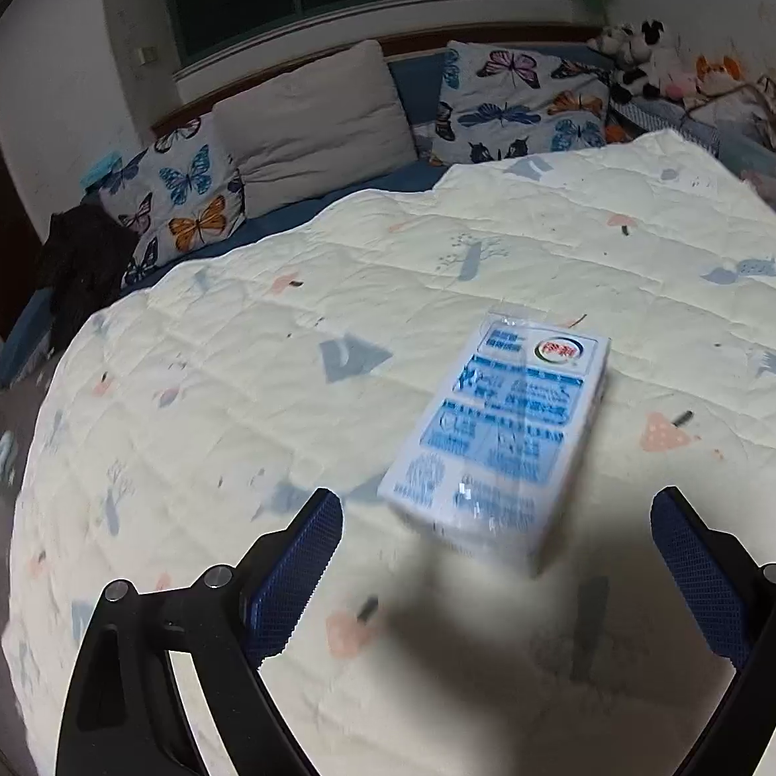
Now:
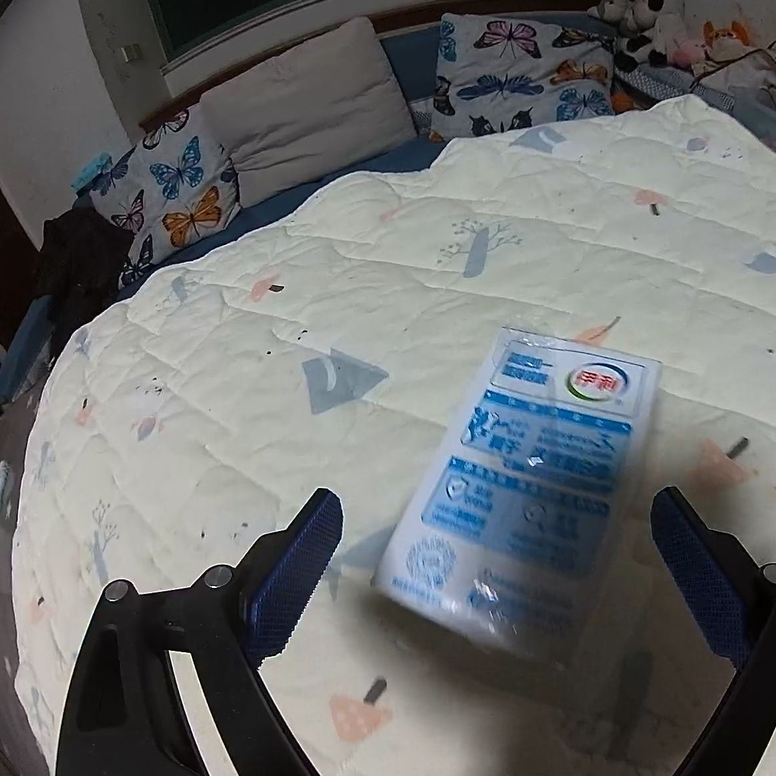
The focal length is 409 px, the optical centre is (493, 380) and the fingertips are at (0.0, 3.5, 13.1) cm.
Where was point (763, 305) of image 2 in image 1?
[715, 309]
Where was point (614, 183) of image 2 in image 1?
[592, 208]
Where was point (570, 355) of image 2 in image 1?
[539, 332]
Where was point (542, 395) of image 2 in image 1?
[516, 359]
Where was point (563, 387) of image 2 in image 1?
[533, 353]
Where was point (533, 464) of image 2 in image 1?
[506, 406]
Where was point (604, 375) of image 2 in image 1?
[564, 346]
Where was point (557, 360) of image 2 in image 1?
[529, 335]
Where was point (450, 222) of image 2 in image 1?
[449, 236]
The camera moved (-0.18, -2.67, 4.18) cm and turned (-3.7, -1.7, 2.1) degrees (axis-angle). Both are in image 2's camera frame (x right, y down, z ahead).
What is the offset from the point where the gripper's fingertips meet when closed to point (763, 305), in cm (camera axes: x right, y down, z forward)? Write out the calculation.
Match in image 1: (715, 309)
Lens distortion: too large to triangulate
Estimated depth ~ 20.2 cm
Right of the camera ~ 16.1 cm
Down from the camera ~ -4.5 cm
Offset = (right, down, depth) - fingertips = (16.1, -4.5, 20.2) - (0.0, 3.5, 13.1) = (16.1, -8.0, 7.1) cm
Between the fingers? no
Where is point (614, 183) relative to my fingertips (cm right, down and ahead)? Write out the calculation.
Match in image 1: (592, 208)
Lens distortion: too large to triangulate
Estimated depth ~ 27.6 cm
Right of the camera ~ 9.3 cm
Down from the camera ~ -15.0 cm
Offset = (right, down, depth) - fingertips = (9.3, -15.0, 27.6) - (0.0, 3.5, 13.1) = (9.3, -18.5, 14.5) cm
Between the fingers? no
